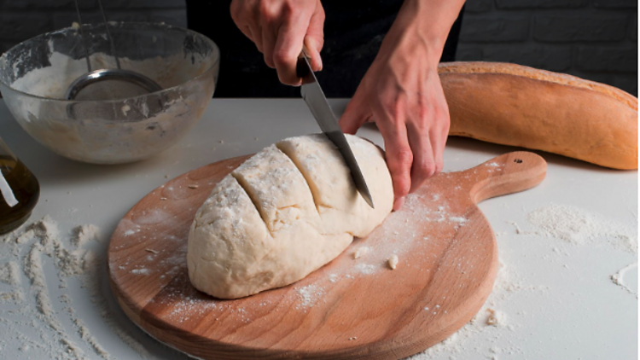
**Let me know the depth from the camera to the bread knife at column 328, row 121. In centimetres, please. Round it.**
94 centimetres

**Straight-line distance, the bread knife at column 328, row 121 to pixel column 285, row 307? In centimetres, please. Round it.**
20 centimetres

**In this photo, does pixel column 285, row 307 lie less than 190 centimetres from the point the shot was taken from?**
yep

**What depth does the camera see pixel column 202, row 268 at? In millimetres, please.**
861 millimetres

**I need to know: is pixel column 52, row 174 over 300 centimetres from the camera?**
nope

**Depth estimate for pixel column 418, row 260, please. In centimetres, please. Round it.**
92 centimetres

